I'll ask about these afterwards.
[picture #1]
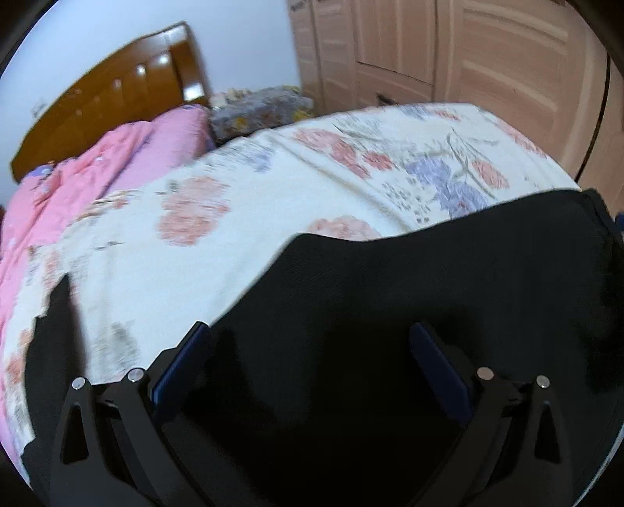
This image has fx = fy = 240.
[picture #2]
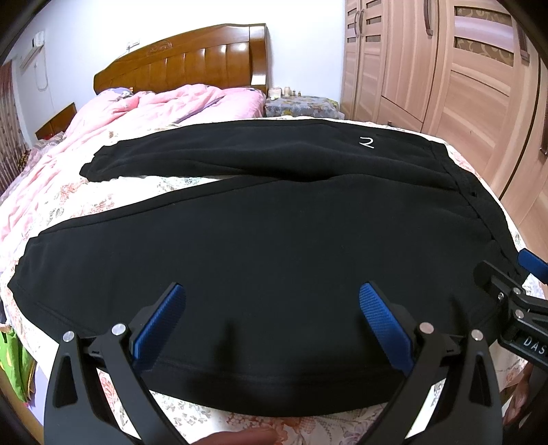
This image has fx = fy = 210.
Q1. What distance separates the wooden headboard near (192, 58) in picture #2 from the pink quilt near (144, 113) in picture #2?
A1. approx. 77.5 cm

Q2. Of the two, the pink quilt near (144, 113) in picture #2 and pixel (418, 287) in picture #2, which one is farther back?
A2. the pink quilt near (144, 113) in picture #2

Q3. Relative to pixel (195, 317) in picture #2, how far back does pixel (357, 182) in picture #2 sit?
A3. approx. 9.3 cm

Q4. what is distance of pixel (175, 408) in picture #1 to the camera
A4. approx. 6.7 cm

